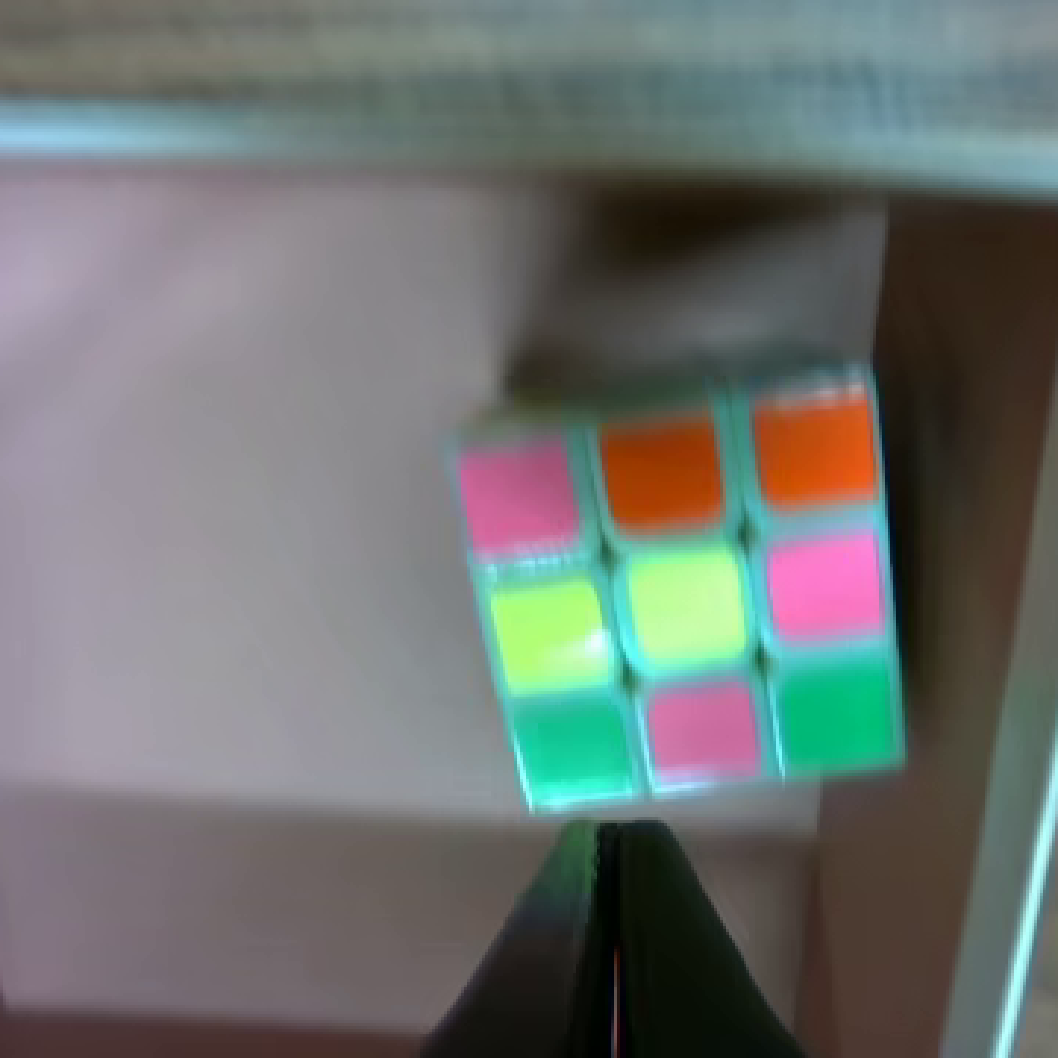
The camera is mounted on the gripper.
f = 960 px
<question>Does a 5 in opening suffice to grasp the colour cube across its width? Yes or no?</question>
<answer>Yes.</answer>
